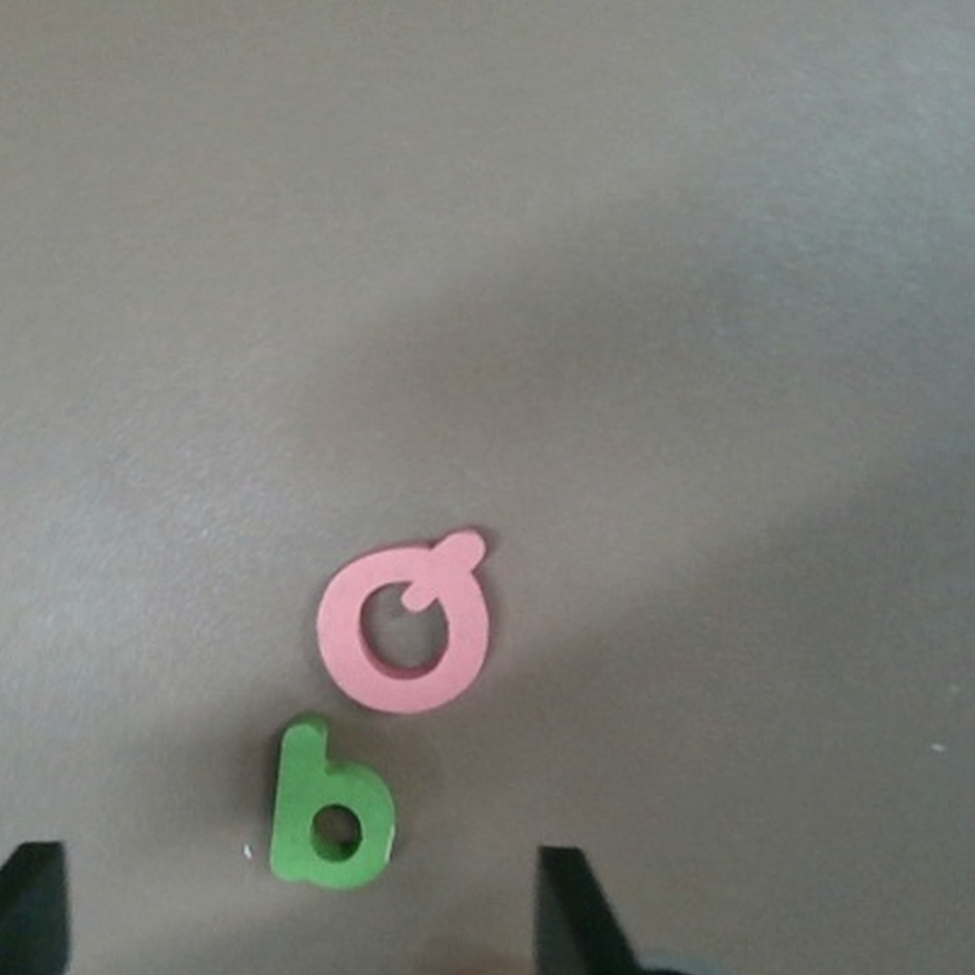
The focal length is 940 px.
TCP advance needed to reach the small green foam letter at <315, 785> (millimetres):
22
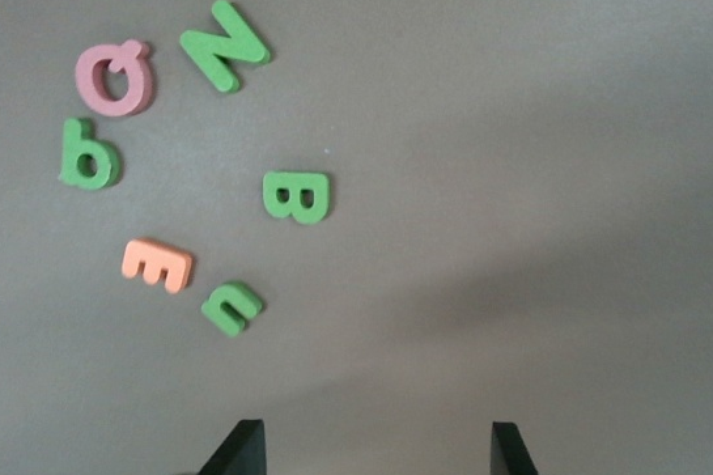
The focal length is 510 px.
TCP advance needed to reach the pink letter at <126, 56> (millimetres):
83
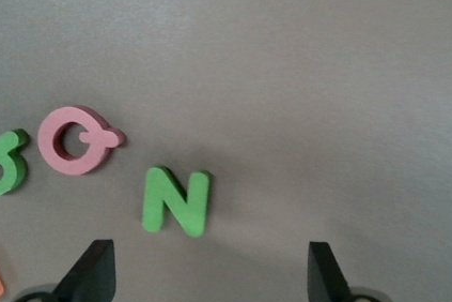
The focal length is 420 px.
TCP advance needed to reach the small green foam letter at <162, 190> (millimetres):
35
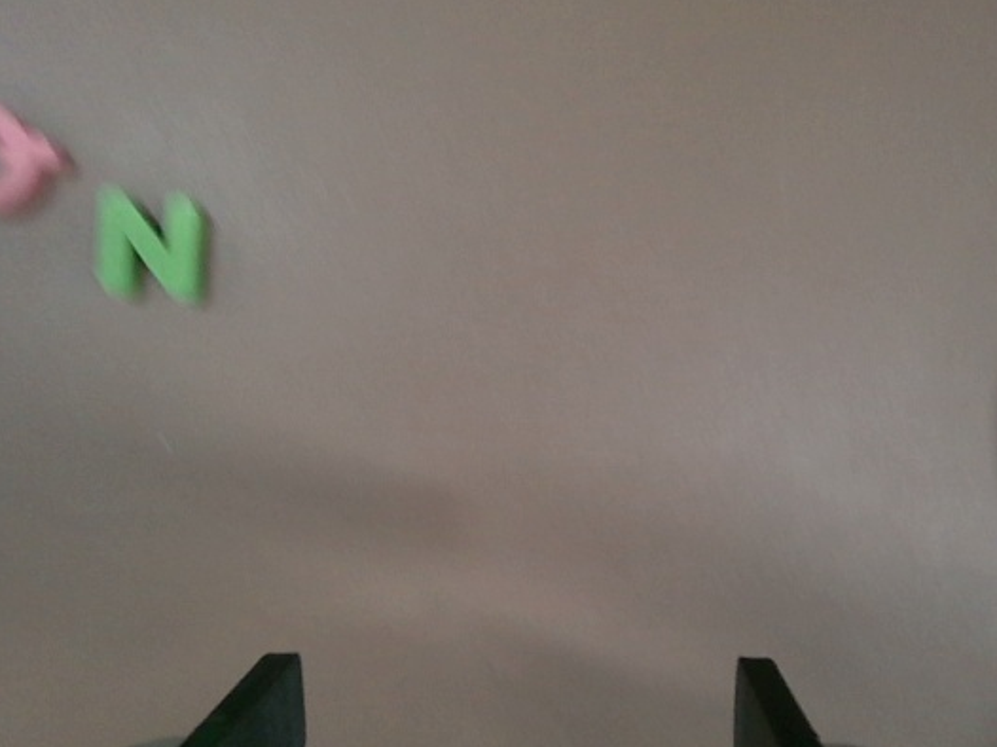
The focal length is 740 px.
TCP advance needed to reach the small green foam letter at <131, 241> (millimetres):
82
